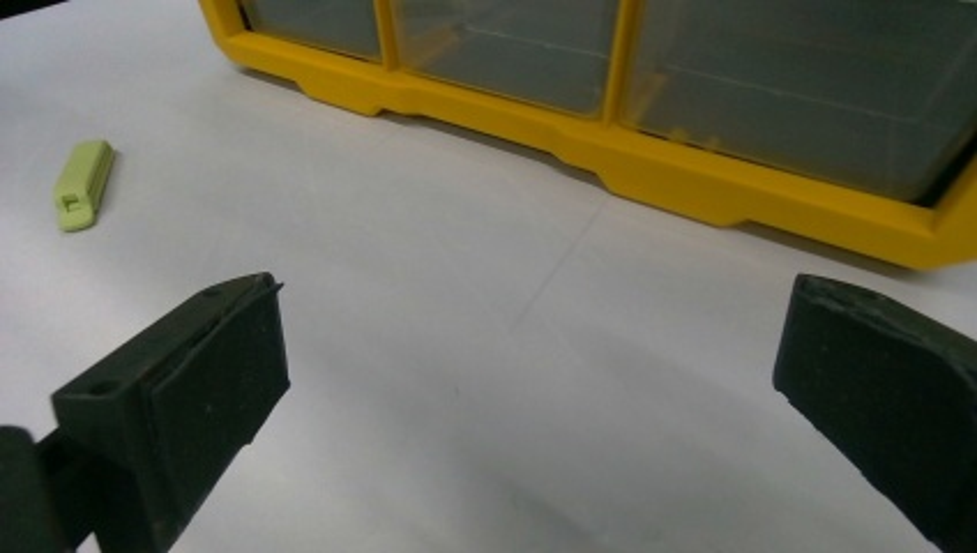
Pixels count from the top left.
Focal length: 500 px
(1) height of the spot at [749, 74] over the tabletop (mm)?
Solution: About 58 mm.
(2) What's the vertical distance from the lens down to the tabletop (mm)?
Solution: About 139 mm.
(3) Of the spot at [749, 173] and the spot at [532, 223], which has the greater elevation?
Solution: The spot at [749, 173].
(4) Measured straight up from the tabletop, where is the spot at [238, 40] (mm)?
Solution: About 23 mm.
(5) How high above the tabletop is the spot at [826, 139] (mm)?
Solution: About 42 mm.
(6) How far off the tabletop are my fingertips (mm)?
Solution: About 53 mm.
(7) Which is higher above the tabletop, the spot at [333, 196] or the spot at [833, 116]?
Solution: The spot at [833, 116].
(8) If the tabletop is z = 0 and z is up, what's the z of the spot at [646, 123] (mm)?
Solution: About 31 mm.
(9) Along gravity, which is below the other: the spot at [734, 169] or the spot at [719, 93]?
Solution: The spot at [734, 169].
